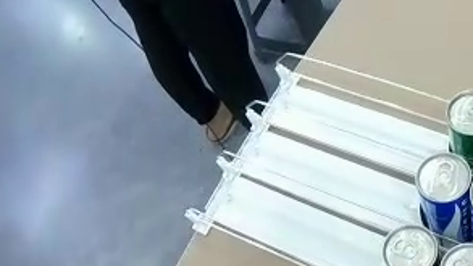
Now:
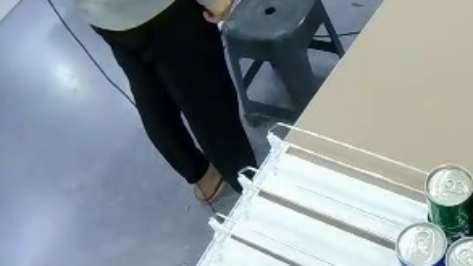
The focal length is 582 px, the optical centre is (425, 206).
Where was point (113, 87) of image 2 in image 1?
[120, 33]
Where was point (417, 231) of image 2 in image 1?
[438, 163]
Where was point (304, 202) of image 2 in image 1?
[317, 136]
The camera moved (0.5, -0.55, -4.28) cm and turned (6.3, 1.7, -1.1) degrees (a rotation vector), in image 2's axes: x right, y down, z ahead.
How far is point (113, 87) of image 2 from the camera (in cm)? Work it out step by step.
Match in image 1: (120, 33)
Lens distortion: too large to triangulate
Depth ≈ 215.6 cm
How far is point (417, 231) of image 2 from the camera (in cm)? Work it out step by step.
Match in image 1: (438, 163)
Lens distortion: small
With the camera's turn undone = (438, 163) rotated by (-6.3, -1.7, 1.1) degrees = (421, 227)
Disparity in x = 421 - 417 = 4 px, too small to triangulate
Depth ≈ 58.7 cm
